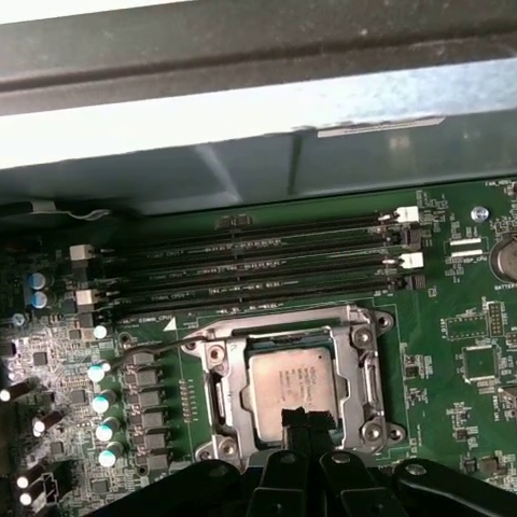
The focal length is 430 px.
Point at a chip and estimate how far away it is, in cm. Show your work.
Location: (289, 379)
Edges: (252, 399), (334, 390)
Apparent size = √((334 − 252)² + (399 − 390)²) = 82 px
Actual size ≈ 3.9 cm
Depth = focal length × actual size ÷ apparent size = 430 × 3.9 ÷ 82 = 20.5 cm
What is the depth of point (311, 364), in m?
0.20
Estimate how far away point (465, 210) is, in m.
0.21
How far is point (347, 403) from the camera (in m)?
0.20
